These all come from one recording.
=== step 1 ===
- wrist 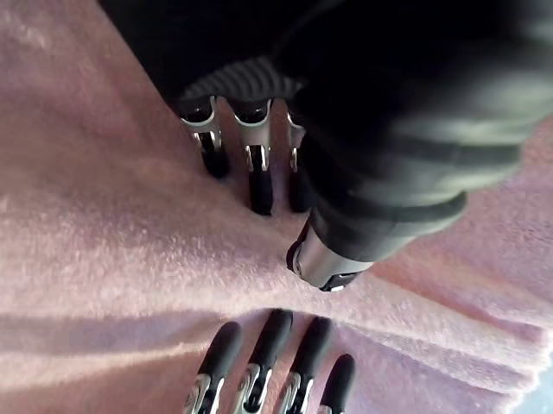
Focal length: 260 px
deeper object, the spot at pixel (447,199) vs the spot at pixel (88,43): The spot at pixel (88,43).
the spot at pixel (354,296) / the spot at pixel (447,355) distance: 2.3 in.
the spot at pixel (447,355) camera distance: 5.2 in.
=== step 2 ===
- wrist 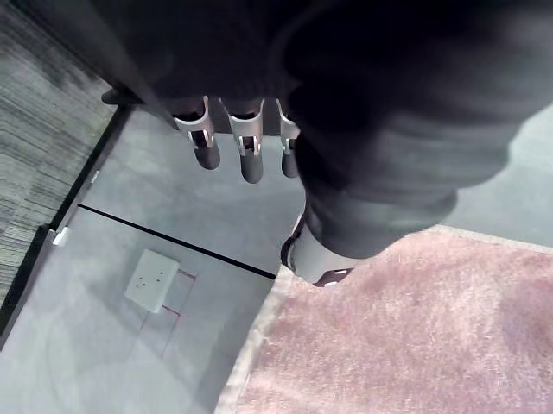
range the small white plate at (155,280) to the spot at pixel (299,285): 11.7 in.
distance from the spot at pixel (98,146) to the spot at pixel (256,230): 21.2 in.
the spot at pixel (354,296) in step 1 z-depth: 4.9 in.
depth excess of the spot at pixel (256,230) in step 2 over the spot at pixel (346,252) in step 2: 12.3 in.
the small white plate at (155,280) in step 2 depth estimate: 17.5 in.
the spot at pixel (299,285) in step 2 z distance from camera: 10.5 in.
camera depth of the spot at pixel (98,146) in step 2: 26.1 in.
